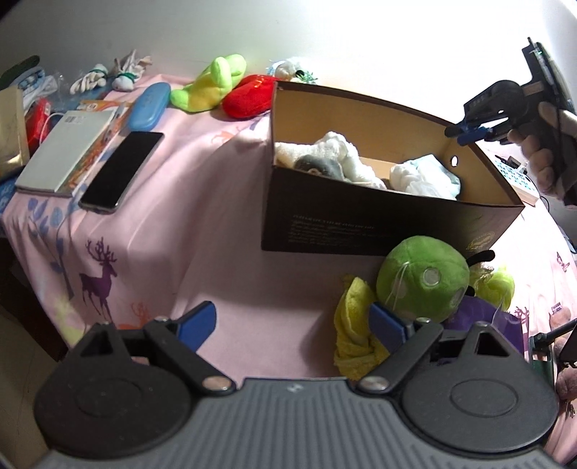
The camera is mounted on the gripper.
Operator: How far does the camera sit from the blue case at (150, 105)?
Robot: ~0.401 m.
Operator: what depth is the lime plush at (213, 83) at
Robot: ~0.432 m.
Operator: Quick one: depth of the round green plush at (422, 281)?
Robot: ~0.180 m.
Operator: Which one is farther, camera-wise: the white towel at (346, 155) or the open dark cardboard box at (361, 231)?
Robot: The white towel.
